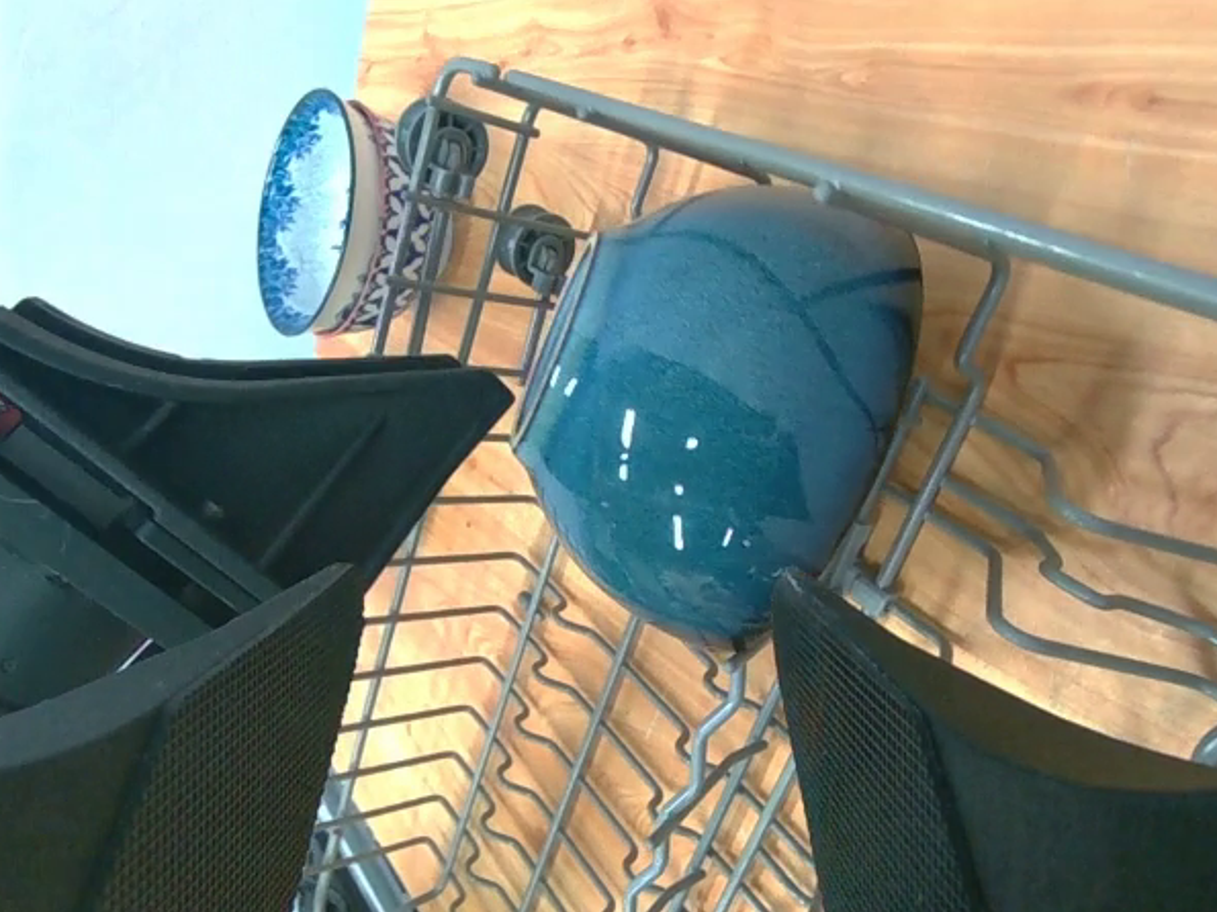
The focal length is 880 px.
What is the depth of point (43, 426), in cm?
18.8
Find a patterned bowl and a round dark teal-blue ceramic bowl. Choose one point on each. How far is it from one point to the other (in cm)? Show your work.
Patterned bowl: pixel (303, 248), depth: about 47.7 cm
Round dark teal-blue ceramic bowl: pixel (706, 418), depth: about 18.4 cm
Gap in the image plane: about 21.3 cm
Depth gap = 47.7 - 18.4 = 29.3 cm
Straight-line distance = sqrt(gap in the image plane^2 + depth gap^2) = sqrt(21.3^2 + 29.3^2) = 36.2 cm
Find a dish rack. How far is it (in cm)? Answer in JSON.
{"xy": [592, 833], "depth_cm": 36.3}
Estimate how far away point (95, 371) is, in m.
0.184
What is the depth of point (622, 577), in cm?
20.6
